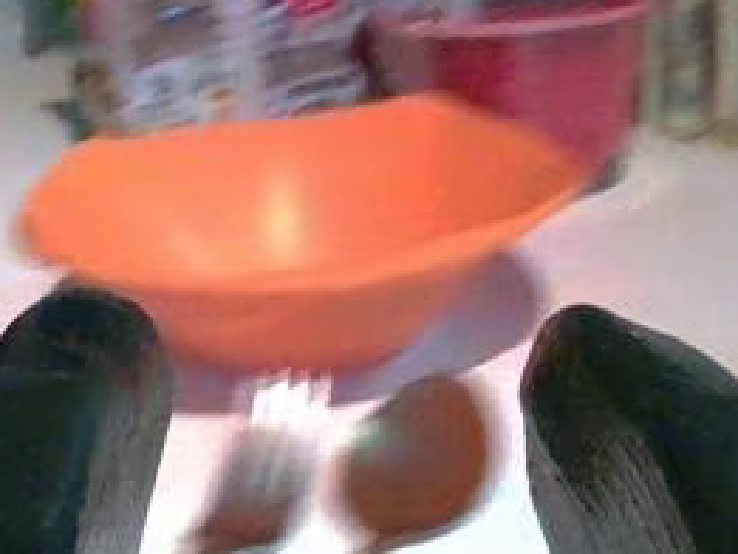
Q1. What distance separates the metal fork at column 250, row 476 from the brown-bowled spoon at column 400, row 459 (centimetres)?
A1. About 4.2 centimetres apart.

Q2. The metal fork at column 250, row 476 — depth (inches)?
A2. Around 12.6 inches.

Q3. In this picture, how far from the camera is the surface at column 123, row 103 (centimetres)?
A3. Around 55.0 centimetres.

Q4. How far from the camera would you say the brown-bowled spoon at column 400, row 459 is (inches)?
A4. I'd estimate 12.5 inches.

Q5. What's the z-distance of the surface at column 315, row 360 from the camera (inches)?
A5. 13.9 inches, roughly.

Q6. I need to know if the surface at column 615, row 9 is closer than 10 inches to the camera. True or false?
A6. false

